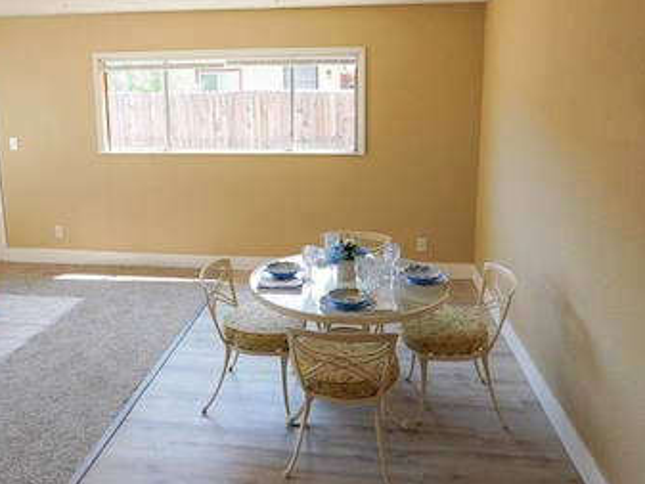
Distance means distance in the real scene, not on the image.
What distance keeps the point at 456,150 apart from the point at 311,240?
1.53m

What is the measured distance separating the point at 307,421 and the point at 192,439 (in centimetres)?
57

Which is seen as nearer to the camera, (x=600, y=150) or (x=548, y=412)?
(x=600, y=150)

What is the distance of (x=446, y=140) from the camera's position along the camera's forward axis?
4.73 metres

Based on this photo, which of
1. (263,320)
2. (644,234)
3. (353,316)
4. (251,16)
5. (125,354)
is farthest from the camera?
(251,16)

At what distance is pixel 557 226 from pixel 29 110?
15.4ft

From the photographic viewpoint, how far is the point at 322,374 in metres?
2.43

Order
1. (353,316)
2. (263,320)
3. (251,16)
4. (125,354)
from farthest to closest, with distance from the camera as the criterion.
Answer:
1. (251,16)
2. (125,354)
3. (263,320)
4. (353,316)

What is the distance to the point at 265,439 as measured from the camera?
9.03 ft

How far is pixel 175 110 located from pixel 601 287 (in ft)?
12.7

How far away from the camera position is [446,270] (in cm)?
504

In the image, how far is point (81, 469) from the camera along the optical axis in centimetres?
248

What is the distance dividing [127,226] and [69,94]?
138cm

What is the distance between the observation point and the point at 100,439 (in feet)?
8.86

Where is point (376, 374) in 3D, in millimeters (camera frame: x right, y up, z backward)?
(223, -562, -2426)

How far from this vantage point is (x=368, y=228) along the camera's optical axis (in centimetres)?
501

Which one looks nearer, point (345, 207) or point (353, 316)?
point (353, 316)

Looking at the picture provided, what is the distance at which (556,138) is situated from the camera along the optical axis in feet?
9.35

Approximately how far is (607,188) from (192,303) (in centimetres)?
315

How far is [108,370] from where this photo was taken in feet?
11.0

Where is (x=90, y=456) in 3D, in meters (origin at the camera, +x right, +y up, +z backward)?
(-1.10, -1.00, -2.57)

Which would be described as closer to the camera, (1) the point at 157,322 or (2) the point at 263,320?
(2) the point at 263,320

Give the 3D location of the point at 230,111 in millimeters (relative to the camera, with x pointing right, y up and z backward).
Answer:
(-857, 1209, -4847)
